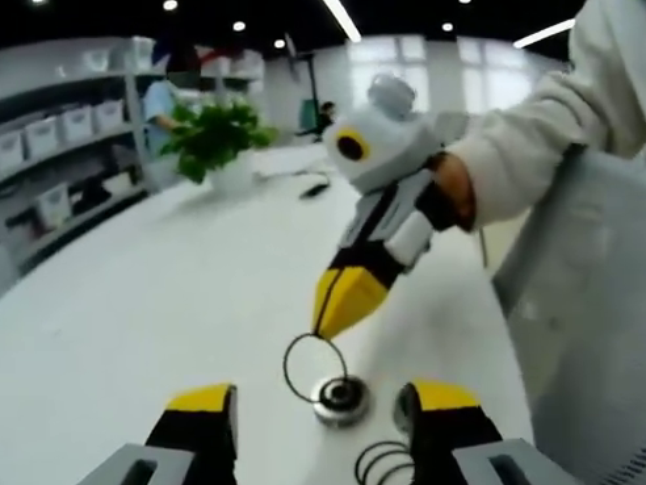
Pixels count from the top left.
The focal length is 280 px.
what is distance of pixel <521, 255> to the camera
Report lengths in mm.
267 mm
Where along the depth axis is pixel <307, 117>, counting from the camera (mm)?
1956 mm
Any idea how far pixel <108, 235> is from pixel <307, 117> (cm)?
166.2 cm
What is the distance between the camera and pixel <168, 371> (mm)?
223 mm
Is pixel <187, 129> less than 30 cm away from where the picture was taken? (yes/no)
no
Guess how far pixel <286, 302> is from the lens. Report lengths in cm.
31.0 cm
